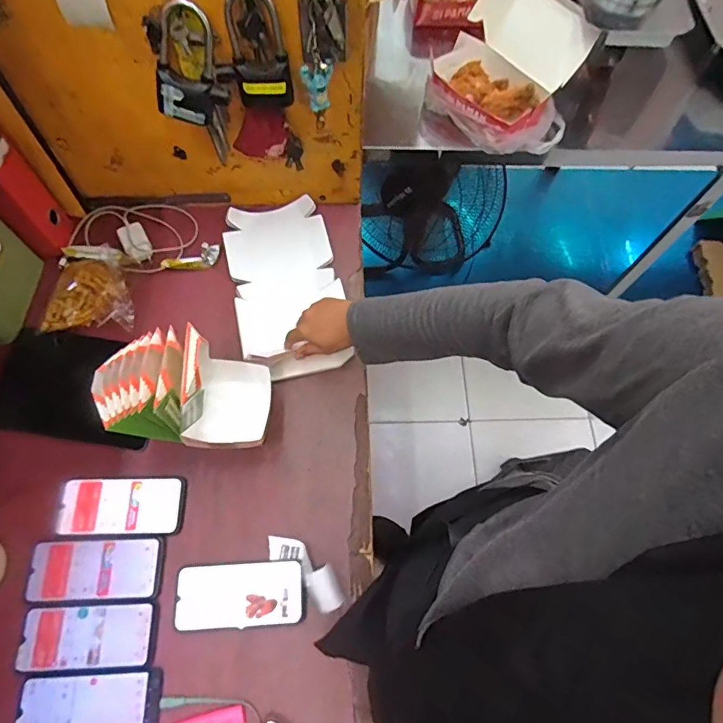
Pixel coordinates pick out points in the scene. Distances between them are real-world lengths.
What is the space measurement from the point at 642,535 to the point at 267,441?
0.537m

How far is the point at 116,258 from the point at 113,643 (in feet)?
1.880

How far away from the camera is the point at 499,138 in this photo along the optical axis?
2.702 ft

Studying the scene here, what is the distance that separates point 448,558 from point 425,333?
243 mm

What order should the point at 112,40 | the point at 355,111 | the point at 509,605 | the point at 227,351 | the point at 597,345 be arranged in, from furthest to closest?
the point at 227,351 > the point at 355,111 > the point at 112,40 > the point at 597,345 > the point at 509,605

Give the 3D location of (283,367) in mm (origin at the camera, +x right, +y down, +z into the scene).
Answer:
(-121, 10, 719)

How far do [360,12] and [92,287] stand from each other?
566 millimetres

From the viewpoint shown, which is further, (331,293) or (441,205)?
(441,205)

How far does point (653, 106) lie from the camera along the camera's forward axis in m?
1.006

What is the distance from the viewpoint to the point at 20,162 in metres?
0.700

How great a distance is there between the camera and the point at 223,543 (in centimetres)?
63.4

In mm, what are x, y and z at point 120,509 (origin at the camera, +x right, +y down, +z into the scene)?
(-334, 206, 641)

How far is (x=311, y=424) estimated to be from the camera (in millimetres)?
696

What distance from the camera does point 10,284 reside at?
701 millimetres

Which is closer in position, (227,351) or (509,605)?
(509,605)

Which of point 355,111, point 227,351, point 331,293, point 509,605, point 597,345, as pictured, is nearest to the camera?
point 509,605

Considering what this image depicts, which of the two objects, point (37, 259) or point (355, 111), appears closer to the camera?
point (355, 111)

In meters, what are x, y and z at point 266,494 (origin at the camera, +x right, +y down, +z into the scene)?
(-0.135, 0.190, 0.660)

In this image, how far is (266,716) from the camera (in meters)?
0.558

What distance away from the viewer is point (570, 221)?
152.4 cm

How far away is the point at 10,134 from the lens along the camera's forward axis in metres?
0.673

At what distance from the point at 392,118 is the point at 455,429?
0.950m

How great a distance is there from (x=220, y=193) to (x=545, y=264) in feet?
4.248
